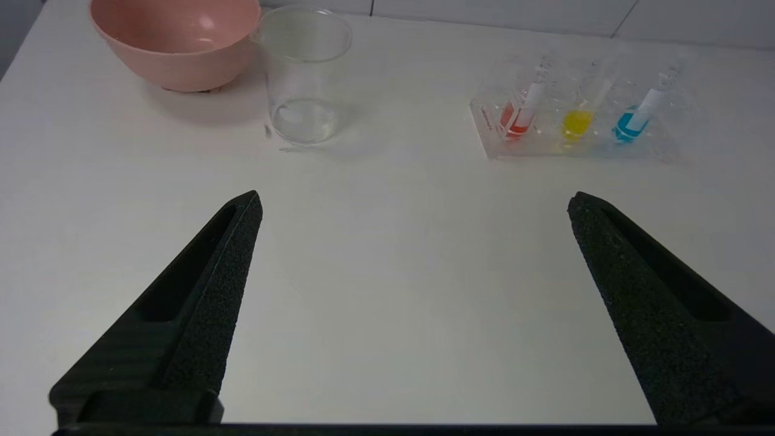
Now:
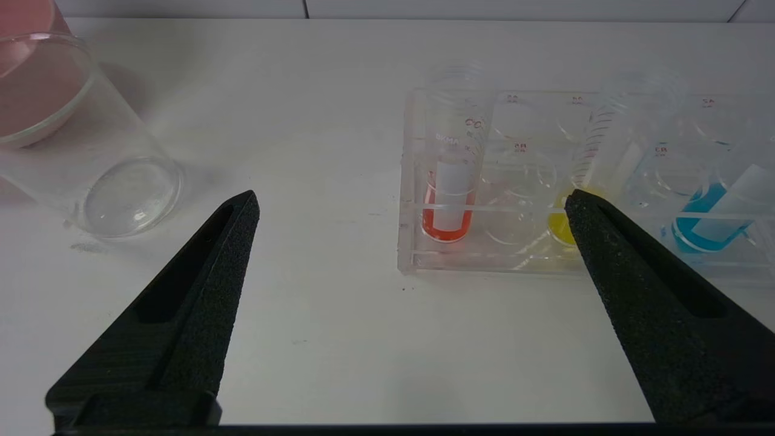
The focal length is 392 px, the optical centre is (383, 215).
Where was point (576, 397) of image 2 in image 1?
hidden
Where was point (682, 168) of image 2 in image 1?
[608, 106]
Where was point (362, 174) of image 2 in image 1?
[445, 109]
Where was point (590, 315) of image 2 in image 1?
[584, 175]
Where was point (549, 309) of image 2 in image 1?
[565, 173]
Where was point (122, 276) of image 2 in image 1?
[319, 169]
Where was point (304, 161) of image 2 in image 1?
[407, 103]
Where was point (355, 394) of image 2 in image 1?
[485, 217]
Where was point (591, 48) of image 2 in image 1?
[549, 42]
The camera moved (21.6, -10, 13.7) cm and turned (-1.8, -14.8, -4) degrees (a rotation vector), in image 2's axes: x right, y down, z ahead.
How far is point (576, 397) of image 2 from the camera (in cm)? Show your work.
Match in image 1: hidden, so can't triangulate
Depth: about 21.4 cm
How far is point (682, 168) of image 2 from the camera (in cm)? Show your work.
Match in image 1: (608, 106)
Lens distortion: small
Corrected for the turn = (608, 106) rotated by (1.8, 14.8, 4) degrees = (784, 90)
Parallax in x = 784 - 682 = 102 px
Pixels from centre = 784 - 383 = 401 px
Depth = (focal length * move right - pixels from centre * move ahead) / parallax = (392 * 21.6 - 401 * 13.7) / 102 = (8467.2 - 5493.7) / 102 = 2973.5 / 102 = 29.2 cm
